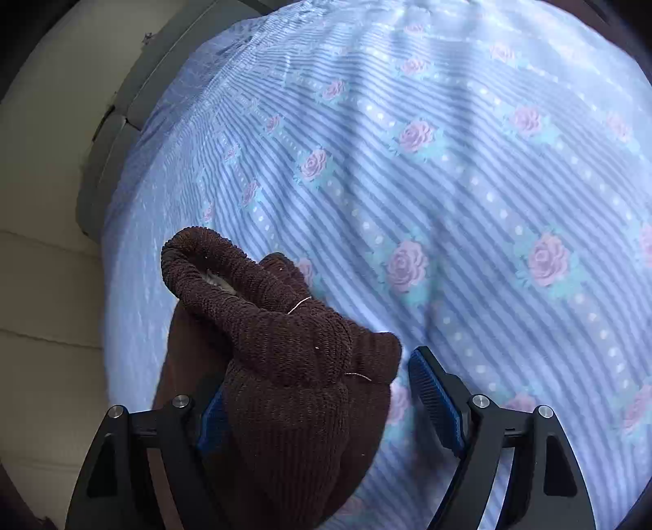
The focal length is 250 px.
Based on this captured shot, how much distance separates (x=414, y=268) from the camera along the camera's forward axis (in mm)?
100

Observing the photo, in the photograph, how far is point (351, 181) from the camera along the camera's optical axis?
12.3 cm

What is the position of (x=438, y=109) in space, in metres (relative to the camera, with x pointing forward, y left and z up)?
(0.100, -0.057, 0.090)

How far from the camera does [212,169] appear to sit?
9.33 inches

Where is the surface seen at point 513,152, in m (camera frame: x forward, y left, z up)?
(0.078, -0.081, 0.057)

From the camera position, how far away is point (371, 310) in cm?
10.9

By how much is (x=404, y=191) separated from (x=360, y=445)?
10.7 cm

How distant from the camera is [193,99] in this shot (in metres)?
0.499

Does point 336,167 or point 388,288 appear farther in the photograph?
point 336,167

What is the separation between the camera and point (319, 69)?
0.548 ft

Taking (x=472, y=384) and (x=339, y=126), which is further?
(x=339, y=126)

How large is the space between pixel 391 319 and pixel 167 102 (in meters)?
1.205

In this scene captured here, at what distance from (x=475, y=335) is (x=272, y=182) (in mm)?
154

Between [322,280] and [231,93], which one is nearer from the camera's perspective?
[322,280]

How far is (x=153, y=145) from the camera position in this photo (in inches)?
26.46

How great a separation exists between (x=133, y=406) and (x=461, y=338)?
561 millimetres

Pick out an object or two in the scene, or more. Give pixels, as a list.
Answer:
- bunched waistband (261, 309)

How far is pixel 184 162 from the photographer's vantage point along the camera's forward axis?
0.319 metres
